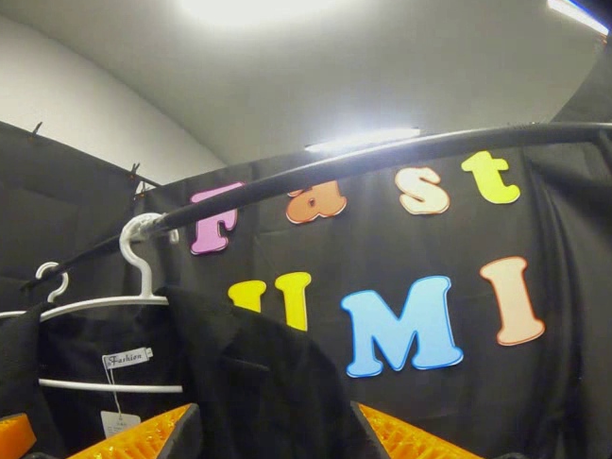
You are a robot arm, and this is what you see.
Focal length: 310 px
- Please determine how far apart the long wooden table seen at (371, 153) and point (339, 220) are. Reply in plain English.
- I don't see the long wooden table anywhere in the frame.
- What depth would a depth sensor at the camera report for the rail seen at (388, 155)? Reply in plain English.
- 19.5 cm.
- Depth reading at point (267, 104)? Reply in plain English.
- Around 240.3 cm.
